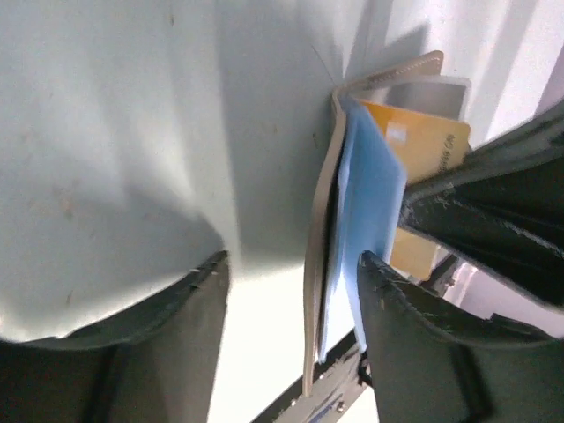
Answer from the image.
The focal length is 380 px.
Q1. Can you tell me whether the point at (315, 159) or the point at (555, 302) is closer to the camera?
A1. point at (555, 302)

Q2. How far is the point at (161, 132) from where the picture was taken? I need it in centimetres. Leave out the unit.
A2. 11.0

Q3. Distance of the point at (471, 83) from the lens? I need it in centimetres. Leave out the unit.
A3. 27.4

